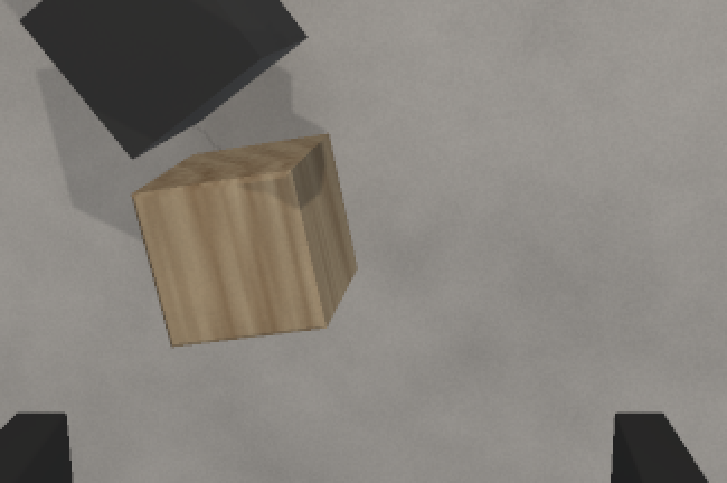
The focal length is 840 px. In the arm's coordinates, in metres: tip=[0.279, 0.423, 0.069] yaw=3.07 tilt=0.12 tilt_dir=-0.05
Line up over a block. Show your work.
Block: at (247, 240)
Going straight down, the gripper lands at: (410, 266)
Error right in the picture ≈ -0.028 m
Error up in the picture ≈ 0.018 m
Picture right, in the arm's axes = (cos(yaw), sin(yaw)) = (cos(3.07), sin(3.07)) = (-0.997, 0.072)
Picture up, in the arm's axes = (-sin(yaw), cos(yaw)) = (-0.072, -0.997)
Move = error right · picture right + error up · picture up = -0.028 · (-0.997, 0.072) + 0.018 · (-0.072, -0.997) = (0.027, -0.020) m
Target = tip + move = (0.279, 0.423) + (0.027, -0.020) = (0.306, 0.403) m
Length of the move = √(0.027² + (-0.020)²) = 0.034 m
Lined up already (within 0.02 m)? 0.034 ≥ 0.02, so no
